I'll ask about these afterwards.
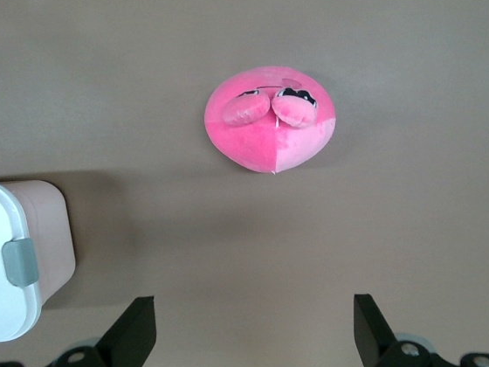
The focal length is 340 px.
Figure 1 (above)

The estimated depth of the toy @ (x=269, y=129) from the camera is 43 cm.
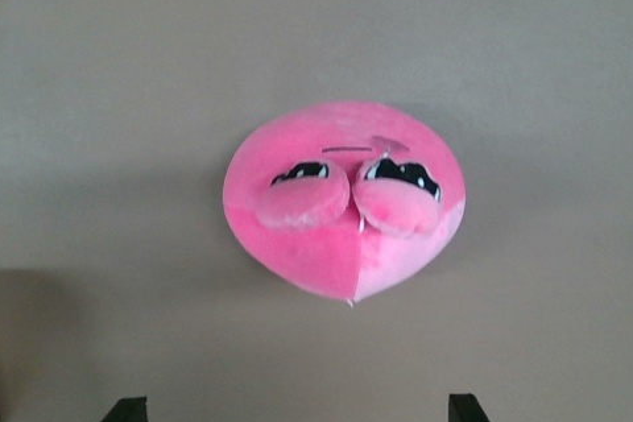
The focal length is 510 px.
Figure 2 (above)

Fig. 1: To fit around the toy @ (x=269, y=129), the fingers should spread 18 cm.
